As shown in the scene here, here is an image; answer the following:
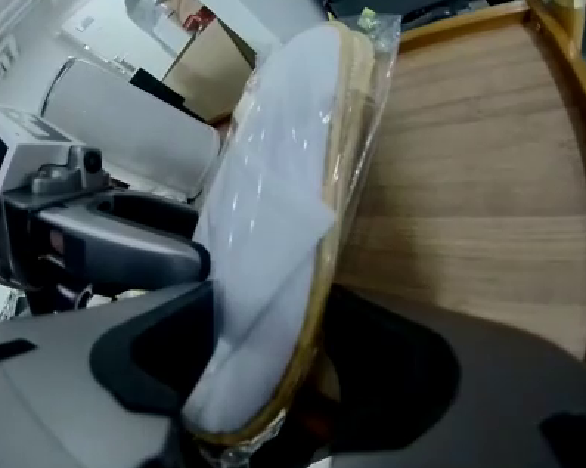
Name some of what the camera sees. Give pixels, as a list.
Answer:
- pack (278, 200)

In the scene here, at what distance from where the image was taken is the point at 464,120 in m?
0.110

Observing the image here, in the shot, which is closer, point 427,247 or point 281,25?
point 427,247

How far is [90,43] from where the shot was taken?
149.9cm

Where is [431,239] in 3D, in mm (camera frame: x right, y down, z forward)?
(76, 6, 116)

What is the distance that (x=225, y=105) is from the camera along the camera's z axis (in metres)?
0.694

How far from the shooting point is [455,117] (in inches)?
4.46

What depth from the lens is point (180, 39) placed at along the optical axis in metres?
0.838

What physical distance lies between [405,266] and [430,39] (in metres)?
0.176

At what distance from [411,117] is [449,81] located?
3.9cm

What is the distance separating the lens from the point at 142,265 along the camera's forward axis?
9.7 centimetres

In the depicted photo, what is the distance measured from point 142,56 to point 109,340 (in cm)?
362.8

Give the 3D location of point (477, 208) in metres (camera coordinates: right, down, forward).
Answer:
(0.098, -0.008, 0.102)

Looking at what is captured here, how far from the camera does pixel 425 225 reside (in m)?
0.119

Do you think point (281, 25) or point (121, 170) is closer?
point (121, 170)

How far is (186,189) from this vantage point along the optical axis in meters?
0.327

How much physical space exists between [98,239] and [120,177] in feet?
0.824

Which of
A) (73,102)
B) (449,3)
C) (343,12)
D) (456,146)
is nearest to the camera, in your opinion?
(456,146)
